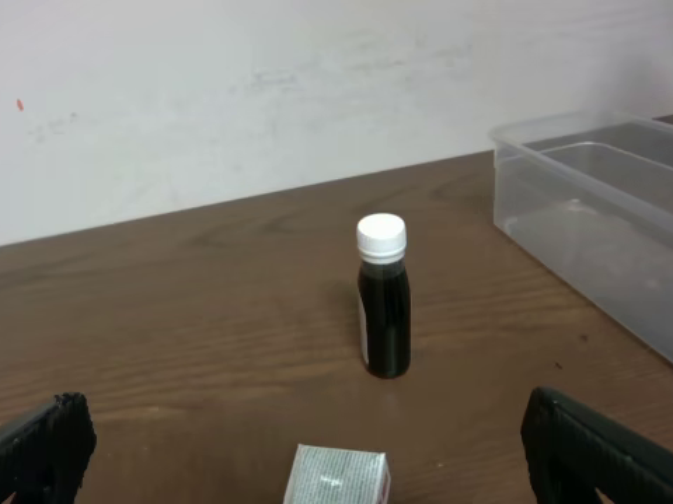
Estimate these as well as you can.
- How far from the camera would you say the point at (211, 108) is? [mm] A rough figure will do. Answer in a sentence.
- The point at (211, 108) sits about 547 mm away.
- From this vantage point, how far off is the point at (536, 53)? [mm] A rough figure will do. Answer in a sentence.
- It's 622 mm away.
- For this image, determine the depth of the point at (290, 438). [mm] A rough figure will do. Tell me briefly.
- About 289 mm.
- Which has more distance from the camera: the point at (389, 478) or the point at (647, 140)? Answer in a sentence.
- The point at (647, 140) lies farther out.
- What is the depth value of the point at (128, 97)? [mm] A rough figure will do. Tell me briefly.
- About 519 mm from the camera.
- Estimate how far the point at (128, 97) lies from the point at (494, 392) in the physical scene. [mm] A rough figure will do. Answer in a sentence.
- My estimate is 494 mm.
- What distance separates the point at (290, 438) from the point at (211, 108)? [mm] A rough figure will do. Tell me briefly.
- Roughly 413 mm.
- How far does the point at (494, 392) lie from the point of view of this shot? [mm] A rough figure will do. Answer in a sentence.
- The point at (494, 392) sits about 309 mm away.
